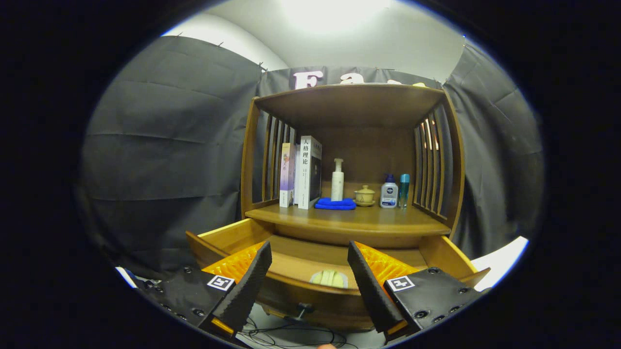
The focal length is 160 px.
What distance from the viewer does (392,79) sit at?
1.21m

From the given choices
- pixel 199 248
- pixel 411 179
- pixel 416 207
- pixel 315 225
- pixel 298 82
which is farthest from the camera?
pixel 298 82

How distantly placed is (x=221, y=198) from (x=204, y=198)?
0.383 ft

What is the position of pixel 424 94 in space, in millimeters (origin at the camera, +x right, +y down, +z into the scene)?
(285, -238, 273)

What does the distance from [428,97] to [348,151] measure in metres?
0.42

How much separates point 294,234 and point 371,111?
1.696ft

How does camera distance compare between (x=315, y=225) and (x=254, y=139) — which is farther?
(x=254, y=139)

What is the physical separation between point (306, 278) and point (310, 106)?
52.5 centimetres

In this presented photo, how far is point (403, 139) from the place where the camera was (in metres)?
0.57

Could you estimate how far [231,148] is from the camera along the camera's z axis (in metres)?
0.95

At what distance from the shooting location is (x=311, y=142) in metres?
0.50

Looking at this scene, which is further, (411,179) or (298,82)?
(298,82)

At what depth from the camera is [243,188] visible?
0.41 m

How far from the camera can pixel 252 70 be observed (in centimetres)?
115.9

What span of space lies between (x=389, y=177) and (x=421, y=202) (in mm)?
158

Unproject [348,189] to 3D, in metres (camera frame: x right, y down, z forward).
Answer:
(0.159, 0.070, 0.643)

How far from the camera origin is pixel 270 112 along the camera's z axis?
19.72 inches

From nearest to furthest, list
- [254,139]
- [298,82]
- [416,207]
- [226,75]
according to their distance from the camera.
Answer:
[254,139]
[416,207]
[226,75]
[298,82]

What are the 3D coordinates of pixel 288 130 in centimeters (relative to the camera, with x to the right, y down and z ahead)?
(-9.4, -21.5, 65.1)

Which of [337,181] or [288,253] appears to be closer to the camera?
[288,253]

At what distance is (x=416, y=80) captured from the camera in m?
1.14

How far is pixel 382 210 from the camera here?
0.47 meters

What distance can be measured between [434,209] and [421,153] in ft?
0.79
